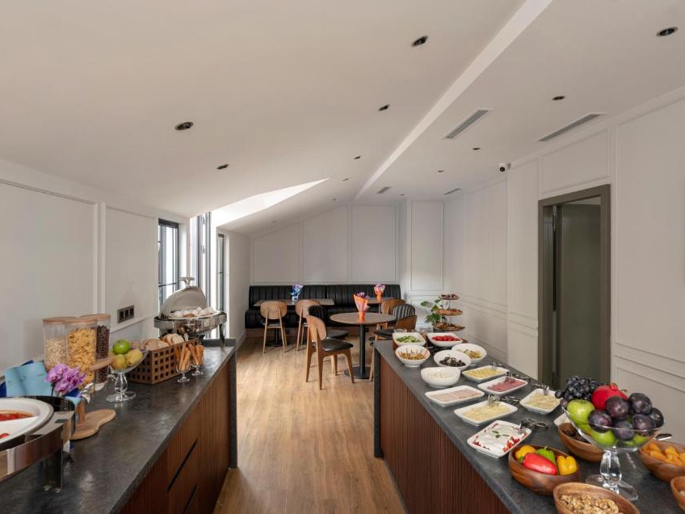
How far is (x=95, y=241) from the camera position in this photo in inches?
105

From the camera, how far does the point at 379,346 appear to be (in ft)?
10.8

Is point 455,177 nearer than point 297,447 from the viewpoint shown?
No

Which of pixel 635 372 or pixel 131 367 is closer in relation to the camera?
pixel 131 367

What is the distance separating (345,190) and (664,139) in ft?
15.3

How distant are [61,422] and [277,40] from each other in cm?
164

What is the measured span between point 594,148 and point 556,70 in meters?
1.59

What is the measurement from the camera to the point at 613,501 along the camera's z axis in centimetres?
114

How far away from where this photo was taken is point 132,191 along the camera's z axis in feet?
9.81

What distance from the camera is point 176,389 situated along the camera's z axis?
2.11 meters

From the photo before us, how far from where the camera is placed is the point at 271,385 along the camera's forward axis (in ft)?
17.0

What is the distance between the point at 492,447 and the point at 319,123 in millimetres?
2414

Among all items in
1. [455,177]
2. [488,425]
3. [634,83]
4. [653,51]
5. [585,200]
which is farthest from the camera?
[455,177]

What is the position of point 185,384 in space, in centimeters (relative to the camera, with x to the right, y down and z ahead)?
(-90, 72, 220)

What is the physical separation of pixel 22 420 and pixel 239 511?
2018mm

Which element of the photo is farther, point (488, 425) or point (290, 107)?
point (290, 107)

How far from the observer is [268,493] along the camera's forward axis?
2.84m

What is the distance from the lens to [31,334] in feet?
6.64

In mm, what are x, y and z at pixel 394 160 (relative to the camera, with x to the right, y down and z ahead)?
(658, -1230, 4987)

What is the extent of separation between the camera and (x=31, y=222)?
6.64 feet

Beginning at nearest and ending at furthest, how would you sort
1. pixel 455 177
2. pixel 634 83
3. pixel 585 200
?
pixel 634 83 → pixel 585 200 → pixel 455 177

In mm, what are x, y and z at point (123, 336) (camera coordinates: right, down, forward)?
(-1780, 644, 3119)

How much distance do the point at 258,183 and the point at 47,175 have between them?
2312 millimetres
